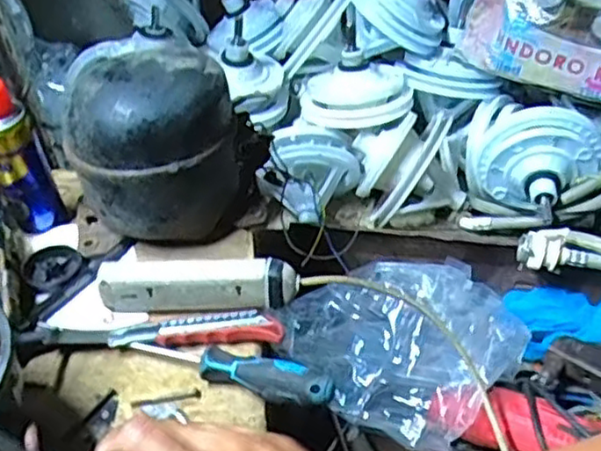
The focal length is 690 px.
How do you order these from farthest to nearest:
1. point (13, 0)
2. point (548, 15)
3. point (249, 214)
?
point (13, 0) > point (548, 15) > point (249, 214)

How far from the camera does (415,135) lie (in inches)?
34.74

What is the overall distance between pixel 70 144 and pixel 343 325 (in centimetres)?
32.7

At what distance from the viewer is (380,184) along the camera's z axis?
89.2cm

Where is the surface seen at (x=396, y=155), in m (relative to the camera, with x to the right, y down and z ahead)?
(0.123, -0.090, 0.879)

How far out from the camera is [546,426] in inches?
26.57

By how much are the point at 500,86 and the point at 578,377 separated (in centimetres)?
37.1

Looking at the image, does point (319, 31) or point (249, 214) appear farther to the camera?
point (319, 31)

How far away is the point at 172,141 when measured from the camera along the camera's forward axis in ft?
1.956

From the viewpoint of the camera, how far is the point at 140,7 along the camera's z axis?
1.011 m

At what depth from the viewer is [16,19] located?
1.131m

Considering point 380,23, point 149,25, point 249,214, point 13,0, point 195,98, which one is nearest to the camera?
point 195,98

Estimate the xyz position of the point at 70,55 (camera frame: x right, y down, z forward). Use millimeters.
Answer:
(-379, -280, 1133)

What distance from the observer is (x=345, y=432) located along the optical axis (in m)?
0.736

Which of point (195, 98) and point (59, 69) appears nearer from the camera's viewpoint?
point (195, 98)

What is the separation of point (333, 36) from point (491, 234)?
0.337m

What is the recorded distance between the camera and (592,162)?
799mm

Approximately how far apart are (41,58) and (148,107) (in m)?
0.654

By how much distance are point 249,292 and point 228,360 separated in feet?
0.234

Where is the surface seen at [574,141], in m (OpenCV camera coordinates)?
(0.314, -0.096, 0.789)

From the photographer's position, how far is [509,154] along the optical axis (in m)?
0.812

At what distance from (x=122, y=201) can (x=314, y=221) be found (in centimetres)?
31.1
